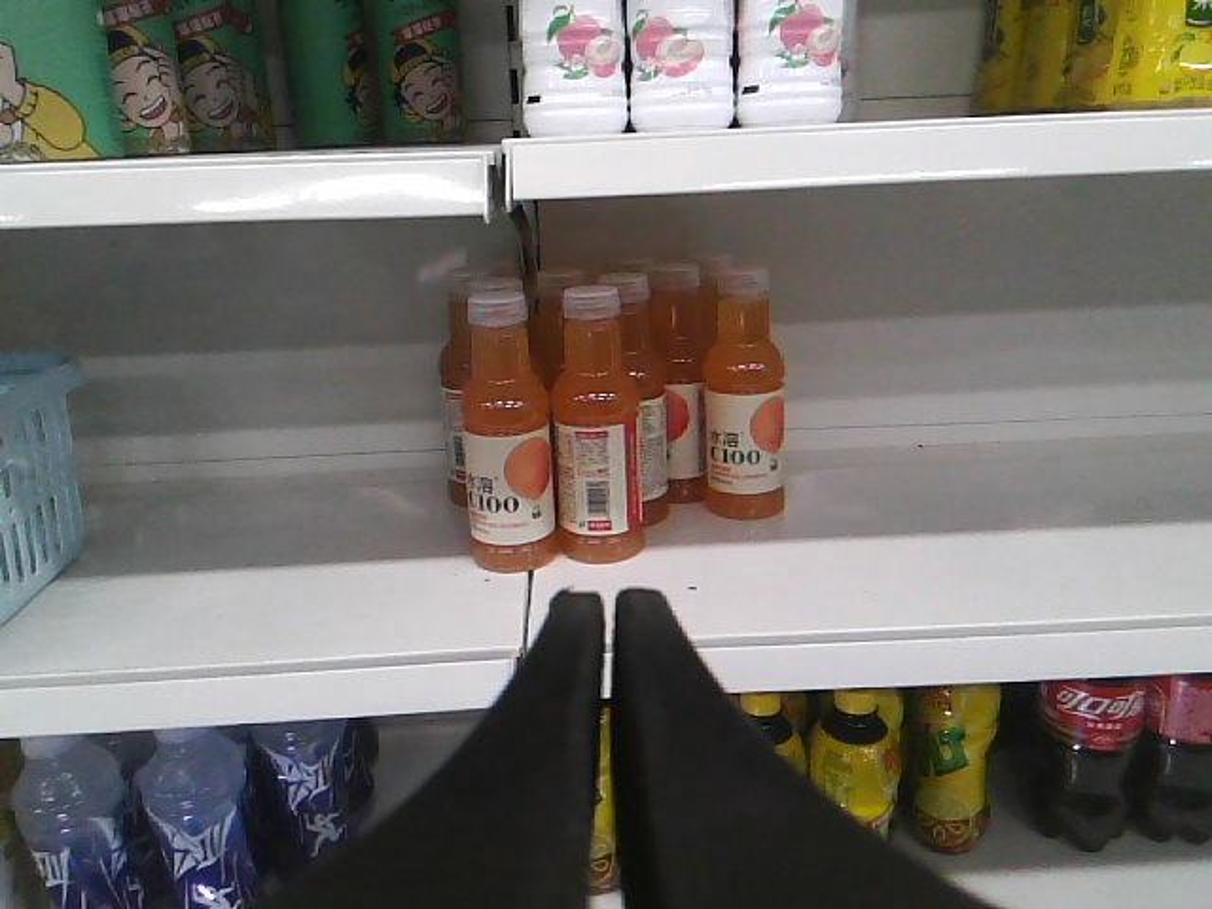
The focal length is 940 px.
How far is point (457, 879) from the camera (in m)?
0.060
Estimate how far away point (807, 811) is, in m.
0.071
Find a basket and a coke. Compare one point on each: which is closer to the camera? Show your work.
Basket: at (40, 491), depth ≈ 65.8 cm
Coke: at (1091, 718), depth ≈ 74.8 cm
Depths: 65.8 < 74.8
Closer to the camera: basket
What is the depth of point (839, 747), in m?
0.680
